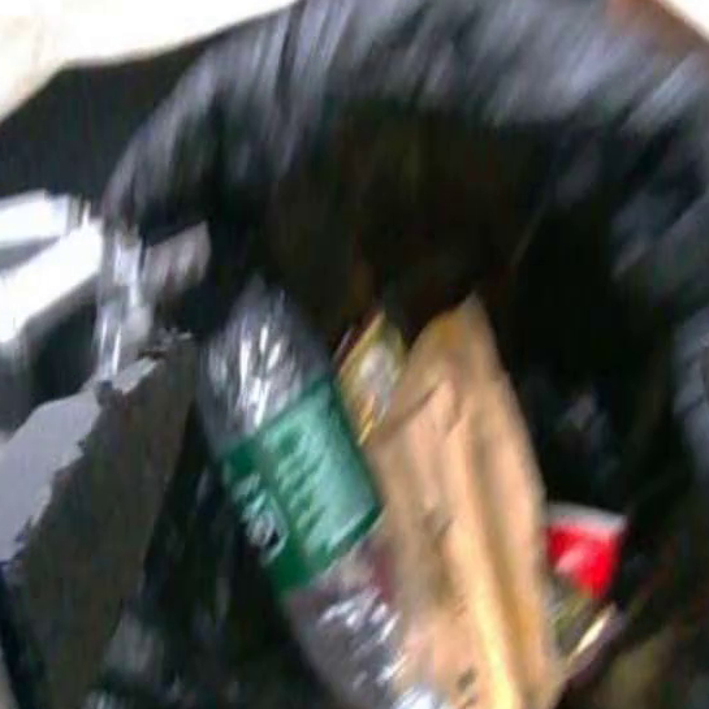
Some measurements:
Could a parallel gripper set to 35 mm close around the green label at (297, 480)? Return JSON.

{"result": false}

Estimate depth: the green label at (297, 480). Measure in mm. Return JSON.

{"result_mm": 281}

